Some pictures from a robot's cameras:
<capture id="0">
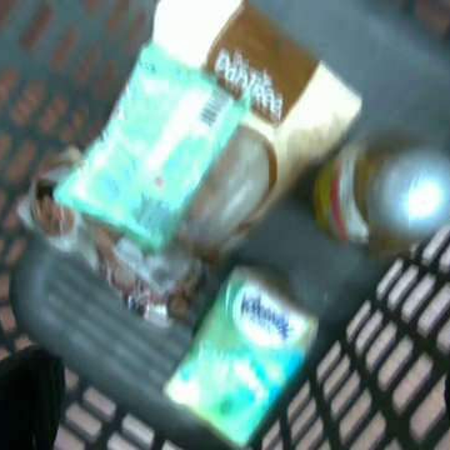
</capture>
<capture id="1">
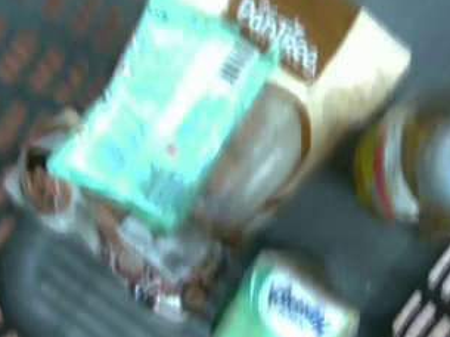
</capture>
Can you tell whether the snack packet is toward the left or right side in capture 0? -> left
